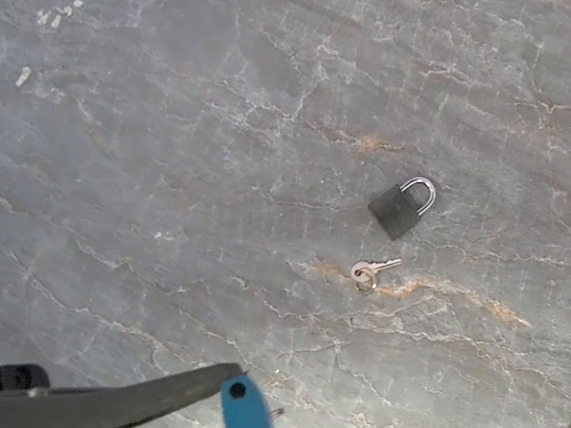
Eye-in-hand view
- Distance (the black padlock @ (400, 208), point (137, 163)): 208 mm
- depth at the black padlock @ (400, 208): 366 mm
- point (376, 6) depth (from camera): 421 mm
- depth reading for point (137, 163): 438 mm
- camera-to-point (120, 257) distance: 423 mm
